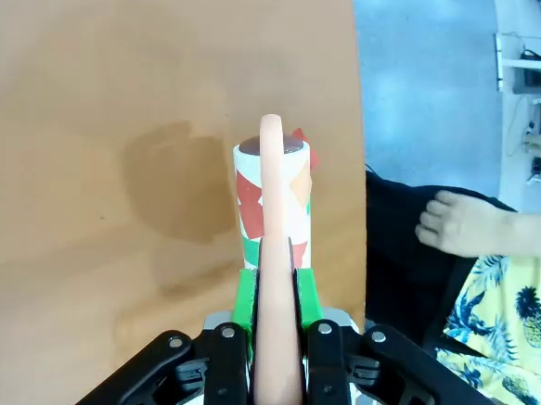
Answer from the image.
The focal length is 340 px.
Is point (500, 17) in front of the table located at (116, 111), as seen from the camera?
No
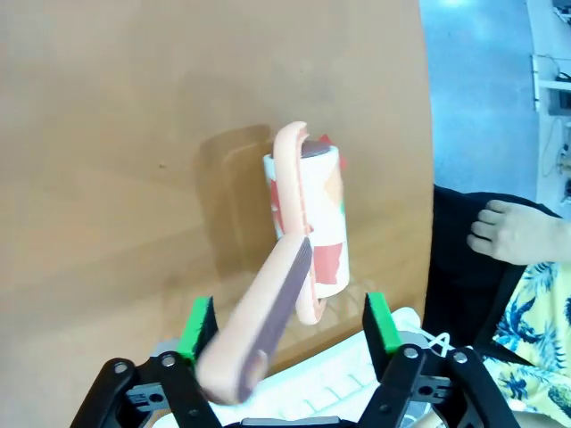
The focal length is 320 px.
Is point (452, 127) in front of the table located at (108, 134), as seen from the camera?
No
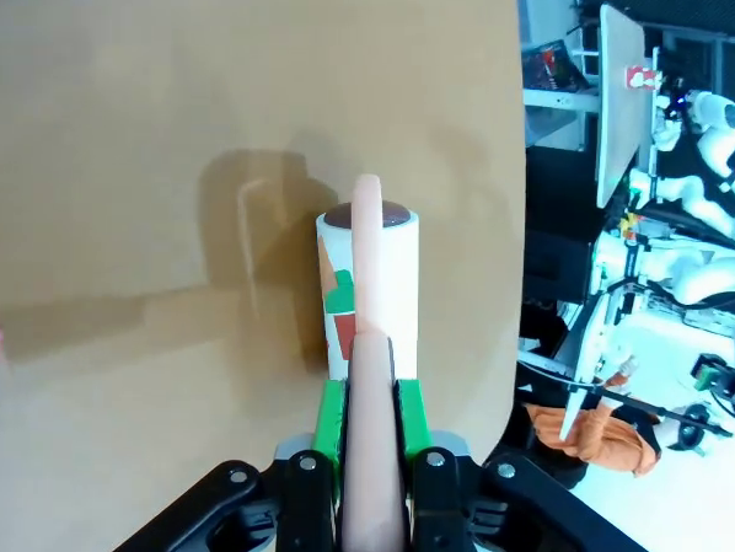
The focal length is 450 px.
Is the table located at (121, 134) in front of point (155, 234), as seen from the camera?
Yes
